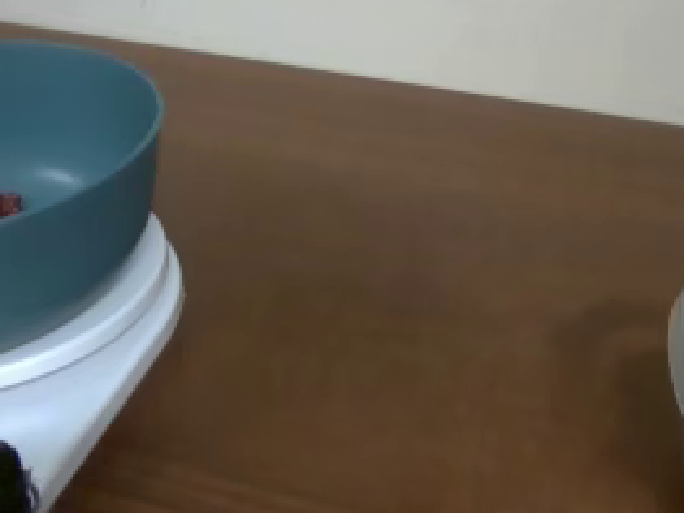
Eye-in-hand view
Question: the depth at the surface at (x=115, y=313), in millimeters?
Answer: 338

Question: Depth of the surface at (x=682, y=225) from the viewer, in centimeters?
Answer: 47.9

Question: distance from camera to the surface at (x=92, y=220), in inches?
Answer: 11.6

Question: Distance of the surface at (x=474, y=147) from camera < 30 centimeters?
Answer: nope

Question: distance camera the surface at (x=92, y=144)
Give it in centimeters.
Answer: 39.8

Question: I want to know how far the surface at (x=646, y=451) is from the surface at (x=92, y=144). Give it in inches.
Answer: 10.9

